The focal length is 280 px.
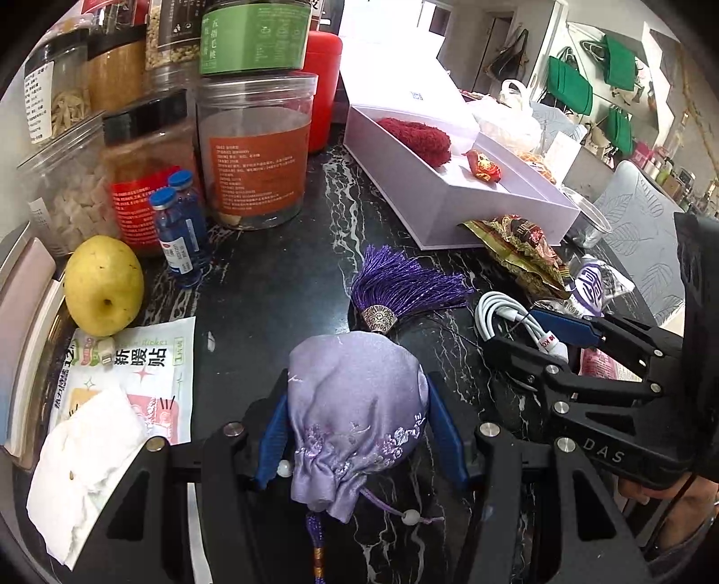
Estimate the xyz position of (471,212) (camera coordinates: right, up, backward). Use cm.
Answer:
(8.6, 7.0, -19.0)

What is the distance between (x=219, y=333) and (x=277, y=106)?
5.40 inches

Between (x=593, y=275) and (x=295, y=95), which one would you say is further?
(x=593, y=275)

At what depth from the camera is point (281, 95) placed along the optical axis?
125mm

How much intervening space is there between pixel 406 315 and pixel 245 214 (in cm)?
13.0

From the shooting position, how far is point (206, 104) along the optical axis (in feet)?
0.376

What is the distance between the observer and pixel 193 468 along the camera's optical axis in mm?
62

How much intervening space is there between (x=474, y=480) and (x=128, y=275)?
17.2cm

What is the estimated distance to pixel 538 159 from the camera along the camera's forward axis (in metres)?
0.347

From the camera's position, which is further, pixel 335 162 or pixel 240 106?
pixel 335 162

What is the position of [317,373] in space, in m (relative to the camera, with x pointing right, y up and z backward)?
(-0.015, -0.026, -0.099)

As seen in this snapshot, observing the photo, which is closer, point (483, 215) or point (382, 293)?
point (382, 293)

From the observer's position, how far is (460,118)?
34.1 centimetres

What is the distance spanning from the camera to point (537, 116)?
623 millimetres

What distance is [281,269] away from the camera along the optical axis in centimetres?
17.1

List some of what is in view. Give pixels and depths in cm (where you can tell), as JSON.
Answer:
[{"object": "purple tassel", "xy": [400, 283], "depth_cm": 15.7}, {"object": "lilac embroidered sachet pouch", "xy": [355, 404], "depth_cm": 8.9}, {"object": "yellow pear", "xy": [104, 285]}, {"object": "white tissue", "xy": [86, 472]}]

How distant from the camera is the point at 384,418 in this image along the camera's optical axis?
0.088 metres

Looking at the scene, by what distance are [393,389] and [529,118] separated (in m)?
0.547
